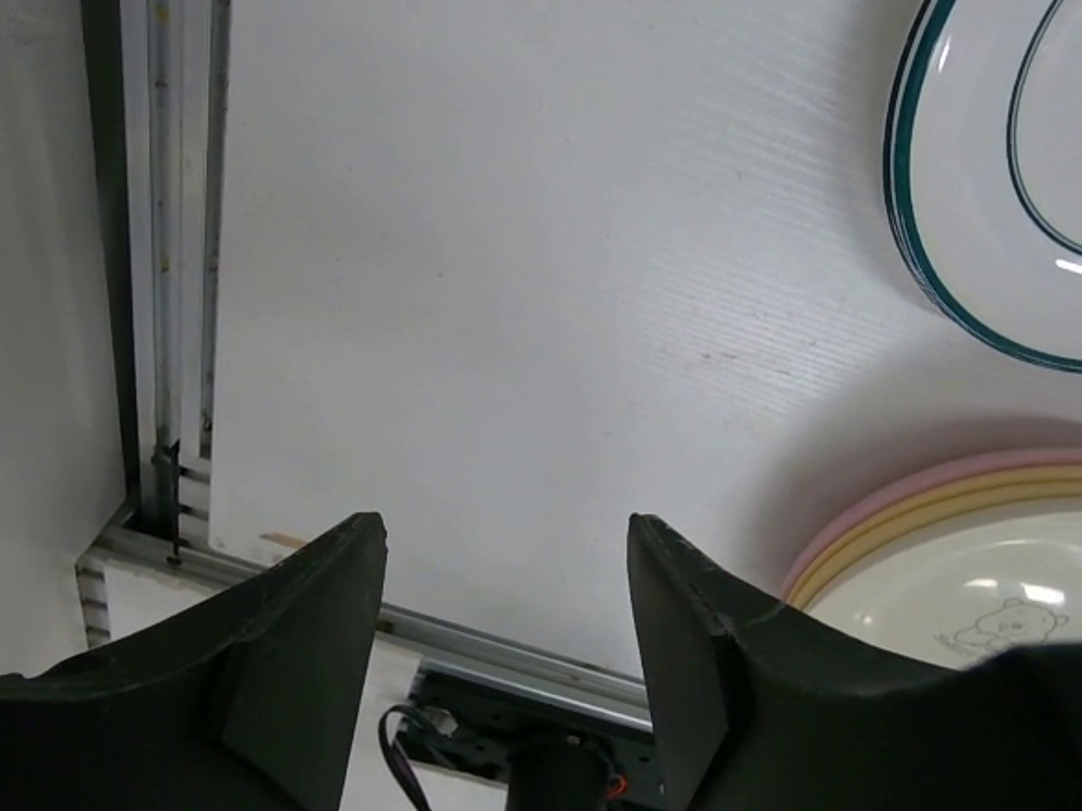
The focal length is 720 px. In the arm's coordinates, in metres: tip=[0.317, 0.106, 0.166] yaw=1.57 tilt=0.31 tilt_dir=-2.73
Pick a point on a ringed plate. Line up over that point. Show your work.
Ringed plate: pixel (1022, 163)
Spot straight below the gripper: (563, 264)
Offset right in the image ≈ 0.144 m
Offset up in the image ≈ 0.043 m
Image right, in the arm's axes = (cos(yaw), sin(yaw)) = (cos(1.57), sin(1.57)) = (0.001, 1.000)
Image up, in the arm's axes = (-sin(yaw), cos(yaw)) = (-1.000, 0.001)
Move = offset right × image right + offset up × image up = 0.144 × (0.001, 1.000) + 0.043 × (-1.000, 0.001) = (-0.043, 0.144) m
Target = tip + move = (0.317, 0.106) + (-0.043, 0.144) = (0.274, 0.250) m
Distance to move = √((-0.043)² + 0.144²) = 0.150 m
Lined up before moving (within 0.02 m)? 0.150 ≥ 0.02, so no
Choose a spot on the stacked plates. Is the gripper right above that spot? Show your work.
Stacked plates: pixel (966, 614)
Spot straight below the gripper: (563, 264)
Offset right in the image ≈ 0.186 m
Offset up in the image ≈ -0.147 m
Image right, in the arm's axes = (cos(yaw), sin(yaw)) = (cos(1.57), sin(1.57)) = (0.001, 1.000)
Image up, in the arm's axes = (-sin(yaw), cos(yaw)) = (-1.000, 0.001)
Move = offset right × image right + offset up × image up = 0.186 × (0.001, 1.000) + (-0.147) × (-1.000, 0.001) = (0.147, 0.186) m
Target = tip + move = (0.317, 0.106) + (0.147, 0.186) = (0.464, 0.292) m
Distance to move = √(0.147² + 0.186²) = 0.237 m
Lined up (within 0.02 m)? 0.237 ≥ 0.02, so no
